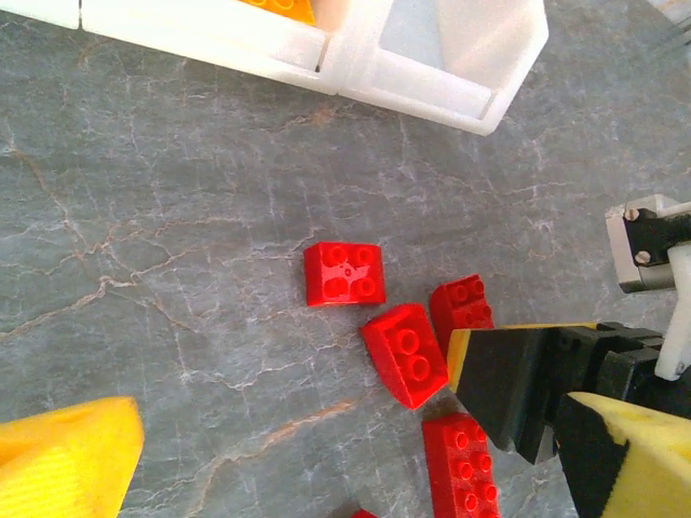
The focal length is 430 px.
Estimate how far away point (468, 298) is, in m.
0.262
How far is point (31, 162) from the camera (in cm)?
17.7
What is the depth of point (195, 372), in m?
0.193
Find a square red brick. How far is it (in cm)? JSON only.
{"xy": [343, 273], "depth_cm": 22.0}
